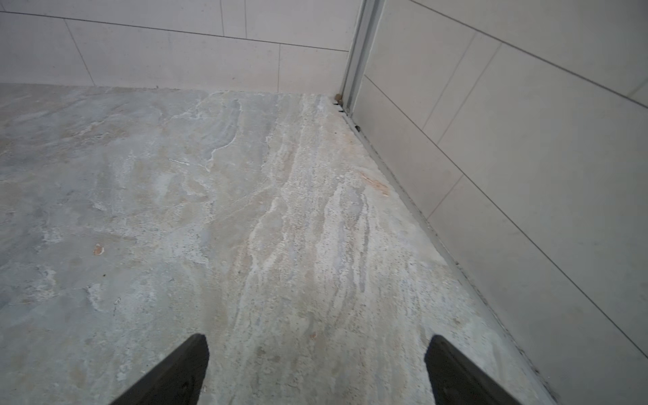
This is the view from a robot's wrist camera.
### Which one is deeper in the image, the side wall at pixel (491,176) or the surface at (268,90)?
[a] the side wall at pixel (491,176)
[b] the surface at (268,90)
[b]

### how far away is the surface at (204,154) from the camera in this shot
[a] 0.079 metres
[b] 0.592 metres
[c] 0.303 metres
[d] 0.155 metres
[c]

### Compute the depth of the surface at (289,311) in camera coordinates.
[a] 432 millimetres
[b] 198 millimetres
[b]

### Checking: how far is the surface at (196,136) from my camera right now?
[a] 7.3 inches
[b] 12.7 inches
[b]

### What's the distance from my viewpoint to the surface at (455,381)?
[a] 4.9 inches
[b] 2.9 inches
[b]

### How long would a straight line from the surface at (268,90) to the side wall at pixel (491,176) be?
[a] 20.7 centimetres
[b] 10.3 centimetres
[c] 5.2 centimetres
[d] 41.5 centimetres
[d]

